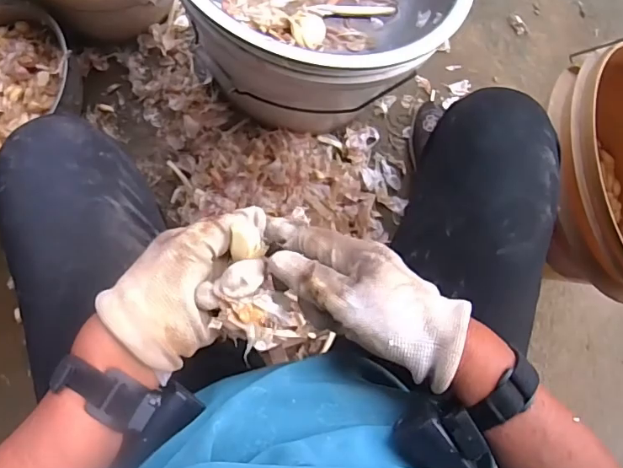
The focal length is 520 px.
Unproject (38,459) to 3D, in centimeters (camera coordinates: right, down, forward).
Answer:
(-16.1, 13.8, 26.1)

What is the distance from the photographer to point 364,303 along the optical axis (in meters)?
0.305

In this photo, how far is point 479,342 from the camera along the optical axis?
0.303m

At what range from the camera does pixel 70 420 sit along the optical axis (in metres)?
0.278

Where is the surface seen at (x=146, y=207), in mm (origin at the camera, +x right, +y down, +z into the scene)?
(-139, -23, 424)

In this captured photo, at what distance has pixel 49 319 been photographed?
0.355 metres

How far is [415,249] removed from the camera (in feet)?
1.401

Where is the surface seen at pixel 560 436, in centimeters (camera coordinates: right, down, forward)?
(16.8, 11.3, 28.4)

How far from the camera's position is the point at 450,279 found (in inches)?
15.68

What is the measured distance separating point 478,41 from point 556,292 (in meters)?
0.451

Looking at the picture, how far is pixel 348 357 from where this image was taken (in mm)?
381

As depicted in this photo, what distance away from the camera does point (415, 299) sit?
0.998ft

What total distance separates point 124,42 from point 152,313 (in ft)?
2.112

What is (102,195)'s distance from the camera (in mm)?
383
